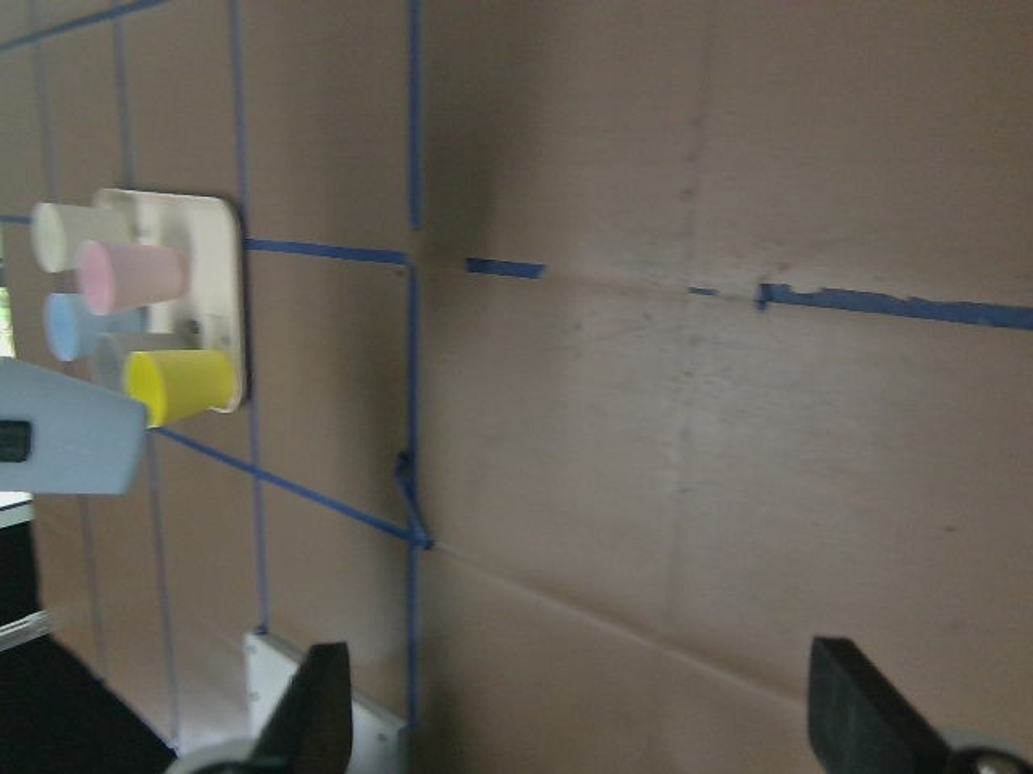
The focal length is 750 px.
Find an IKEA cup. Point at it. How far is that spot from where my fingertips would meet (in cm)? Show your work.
Where the fingertips would meet: at (576, 662), depth ≈ 16.0 cm
IKEA cup: at (181, 382), depth ≈ 72.3 cm
Ahead = object depth - fingertip depth = 72.3 - 16.0 = 56.3 cm
Right of the fingertips ≈ -34.5 cm
Down from the fingertips ≈ -5.9 cm
Straight-line distance = √(ahead² + right² + down²) = √(56.3² + (-34.5)² + (-5.9)²) = 66.3 cm
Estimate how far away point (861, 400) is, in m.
0.391
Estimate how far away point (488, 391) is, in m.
0.556
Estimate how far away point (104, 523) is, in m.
1.084
